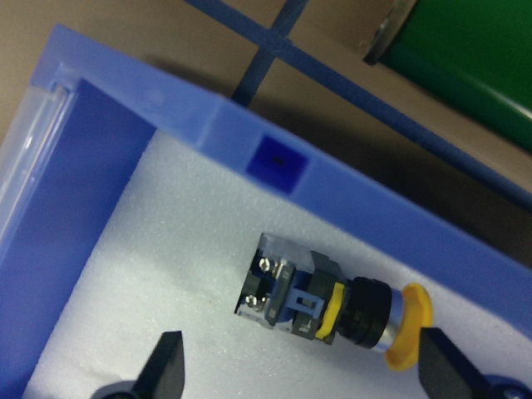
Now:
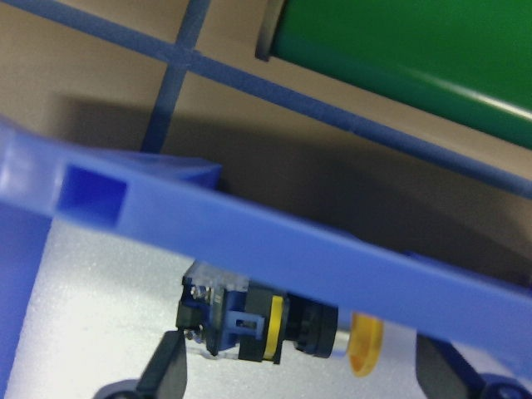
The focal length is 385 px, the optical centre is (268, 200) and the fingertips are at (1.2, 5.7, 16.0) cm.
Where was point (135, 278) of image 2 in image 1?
[198, 242]
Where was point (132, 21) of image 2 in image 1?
[234, 0]
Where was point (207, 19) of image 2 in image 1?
[304, 12]
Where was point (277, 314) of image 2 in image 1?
[337, 299]
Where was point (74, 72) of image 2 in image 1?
[170, 38]
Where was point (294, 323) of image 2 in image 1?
[348, 311]
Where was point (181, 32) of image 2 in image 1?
[278, 19]
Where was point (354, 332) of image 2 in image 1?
[401, 333]
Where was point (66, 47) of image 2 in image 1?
[167, 14]
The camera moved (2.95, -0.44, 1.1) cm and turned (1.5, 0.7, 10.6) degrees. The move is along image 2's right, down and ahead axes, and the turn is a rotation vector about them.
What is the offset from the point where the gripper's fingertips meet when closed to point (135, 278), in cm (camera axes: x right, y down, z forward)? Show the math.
Match in image 1: (198, 242)
Lens distortion: small
Corrected for the turn = (198, 242) rotated by (-1.5, -0.7, -10.6) degrees = (203, 265)
Shift in x = 203 - 135 = 68 px
Pixels from centre = 203 - 268 = -65 px
Depth = (focal length × move right - pixels from centre × move ahead) / shift = (385 × 2.95 - (-65) × 1.1) / 68 = (1135.75 - (-71.5)) / 68 = 1207.25 / 68 = 17.8 cm
Right of the camera = (x - centre x) × depth / focal length = (135 - 268) × 17.8 / 385 = -6.1 cm
Down from the camera = (y - centre y) × depth / focal length = (278 - 200) × 17.8 / 385 = 3.6 cm
Offset = (right, down, depth) - fingertips = (-6.1, 3.6, 17.8) - (1.2, 5.7, 16.0) = (-7.3, -2.1, 1.8) cm
Between the fingers? no
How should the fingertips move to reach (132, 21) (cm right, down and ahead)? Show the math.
Match in image 1: (234, 0)
Lens distortion: small
Corrected for the turn = (234, 0) rotated by (-1.5, -0.7, -10.6) degrees = (195, 22)
Shift in x = 195 - 132 = 63 px
Pixels from centre = 195 - 268 = -73 px
Depth = (focal length × move right - pixels from centre × move ahead) / shift = (385 × 2.95 - (-73) × 1.1) / 63 = (1135.75 - (-80.3)) / 63 = 1216.05 / 63 = 19.3 cm
Right of the camera = (x - centre x) × depth / focal length = (132 - 268) × 19.3 / 385 = -6.8 cm
Down from the camera = (y - centre y) × depth / focal length = (21 - 200) × 19.3 / 385 = -9.0 cm
Offset = (right, down, depth) - fingertips = (-6.8, -9.0, 19.3) - (1.2, 5.7, 16.0) = (-8.0, -14.7, 3.3) cm
Between the fingers? no
